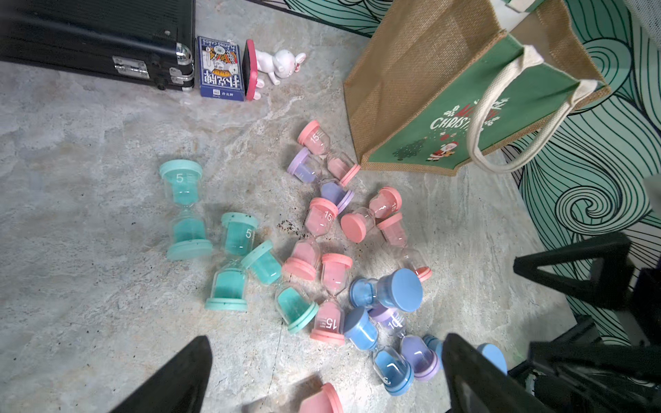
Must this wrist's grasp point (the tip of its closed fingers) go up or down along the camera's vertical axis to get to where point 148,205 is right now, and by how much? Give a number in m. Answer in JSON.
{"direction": "up", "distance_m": 0.056}

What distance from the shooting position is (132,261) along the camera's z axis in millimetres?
249

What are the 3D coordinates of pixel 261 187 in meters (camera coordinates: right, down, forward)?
(-0.093, -0.032, 0.332)

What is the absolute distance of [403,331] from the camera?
326mm

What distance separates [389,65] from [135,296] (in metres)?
0.416

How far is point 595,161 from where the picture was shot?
536 millimetres

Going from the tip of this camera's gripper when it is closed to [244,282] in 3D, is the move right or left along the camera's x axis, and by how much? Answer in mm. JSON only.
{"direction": "left", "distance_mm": 92}

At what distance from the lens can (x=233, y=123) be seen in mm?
346

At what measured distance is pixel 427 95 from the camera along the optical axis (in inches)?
11.42

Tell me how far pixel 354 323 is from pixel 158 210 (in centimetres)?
26.9

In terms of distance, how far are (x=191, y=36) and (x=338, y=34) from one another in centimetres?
33.2

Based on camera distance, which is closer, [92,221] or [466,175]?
[92,221]

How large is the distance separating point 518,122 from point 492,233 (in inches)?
9.36

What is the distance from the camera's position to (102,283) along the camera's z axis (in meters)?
0.233

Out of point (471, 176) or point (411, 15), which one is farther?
point (471, 176)

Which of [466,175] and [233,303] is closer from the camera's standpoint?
[233,303]

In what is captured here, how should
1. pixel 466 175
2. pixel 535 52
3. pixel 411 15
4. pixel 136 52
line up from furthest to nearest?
pixel 466 175 → pixel 411 15 → pixel 136 52 → pixel 535 52

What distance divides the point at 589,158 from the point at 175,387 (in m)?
0.835

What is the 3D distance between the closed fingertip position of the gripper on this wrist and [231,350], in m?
0.217

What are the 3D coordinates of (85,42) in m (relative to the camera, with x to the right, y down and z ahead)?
(-0.259, -0.171, 0.249)

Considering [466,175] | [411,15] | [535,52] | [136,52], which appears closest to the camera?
[535,52]

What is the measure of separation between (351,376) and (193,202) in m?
0.287

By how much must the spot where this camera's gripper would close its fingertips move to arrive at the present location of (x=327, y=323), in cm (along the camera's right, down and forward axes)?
(0.2, 7.5, 17.9)

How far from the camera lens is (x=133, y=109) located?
296 mm

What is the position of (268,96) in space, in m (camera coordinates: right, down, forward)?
(-0.096, -0.178, 0.386)

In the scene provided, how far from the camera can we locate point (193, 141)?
1.029 ft

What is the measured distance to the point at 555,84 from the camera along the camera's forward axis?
279mm
